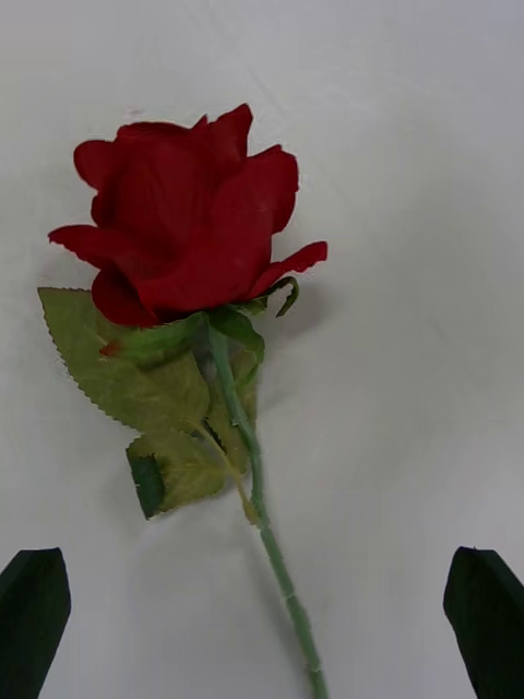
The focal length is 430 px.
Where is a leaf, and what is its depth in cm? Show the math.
Location: (179, 391)
Edge pixels: (47, 324), (204, 415)
Size in the image = √((204 - 47)² + (415 - 324)²) = 181 px
Actual size ≈ 6.7 cm
Distance from the camera = focal length × actual size / size in the image = 430 × 6.7 / 181 = 15.9 cm
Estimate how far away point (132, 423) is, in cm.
16.4
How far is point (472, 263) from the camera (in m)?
0.237
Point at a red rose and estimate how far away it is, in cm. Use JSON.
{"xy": [169, 222], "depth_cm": 12.7}
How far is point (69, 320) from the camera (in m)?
0.160
